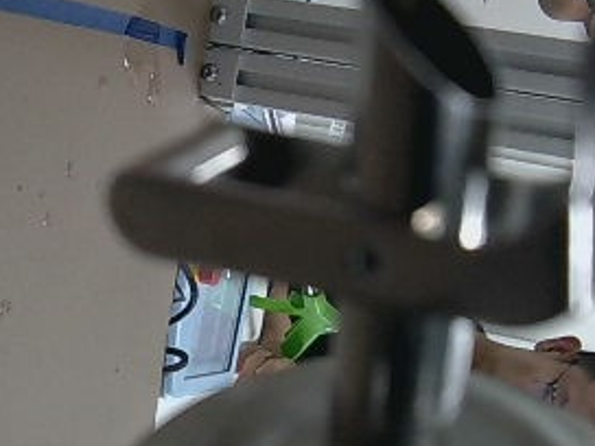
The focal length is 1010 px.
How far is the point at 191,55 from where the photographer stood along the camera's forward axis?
572 millimetres

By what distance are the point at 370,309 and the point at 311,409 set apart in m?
0.033

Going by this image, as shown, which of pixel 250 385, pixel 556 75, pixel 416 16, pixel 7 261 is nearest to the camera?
pixel 416 16

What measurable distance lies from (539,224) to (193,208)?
45mm

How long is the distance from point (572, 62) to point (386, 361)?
442mm

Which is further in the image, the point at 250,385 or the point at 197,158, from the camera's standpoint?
the point at 250,385

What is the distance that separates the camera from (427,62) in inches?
4.50

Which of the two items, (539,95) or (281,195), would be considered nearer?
(281,195)

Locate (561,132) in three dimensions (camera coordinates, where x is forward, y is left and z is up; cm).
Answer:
(54.4, -13.8, 4.7)

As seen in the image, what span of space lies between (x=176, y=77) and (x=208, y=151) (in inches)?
16.83

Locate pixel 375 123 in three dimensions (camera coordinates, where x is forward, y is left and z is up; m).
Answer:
(0.120, -0.009, 0.012)

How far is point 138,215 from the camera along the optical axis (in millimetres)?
140

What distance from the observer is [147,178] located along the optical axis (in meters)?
0.139

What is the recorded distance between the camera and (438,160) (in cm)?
11.8

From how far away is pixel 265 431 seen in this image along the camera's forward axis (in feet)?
0.498

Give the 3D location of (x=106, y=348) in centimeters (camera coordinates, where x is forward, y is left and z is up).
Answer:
(54.3, 10.4, -6.9)

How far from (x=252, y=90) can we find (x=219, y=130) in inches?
17.35

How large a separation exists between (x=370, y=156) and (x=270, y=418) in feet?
0.171

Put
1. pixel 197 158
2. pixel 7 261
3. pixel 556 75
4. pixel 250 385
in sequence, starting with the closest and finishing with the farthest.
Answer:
pixel 197 158, pixel 250 385, pixel 7 261, pixel 556 75

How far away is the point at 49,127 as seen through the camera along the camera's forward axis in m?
0.430

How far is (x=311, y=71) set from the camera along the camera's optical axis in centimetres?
57.2

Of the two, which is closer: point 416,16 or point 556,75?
point 416,16

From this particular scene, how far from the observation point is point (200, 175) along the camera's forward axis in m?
0.141
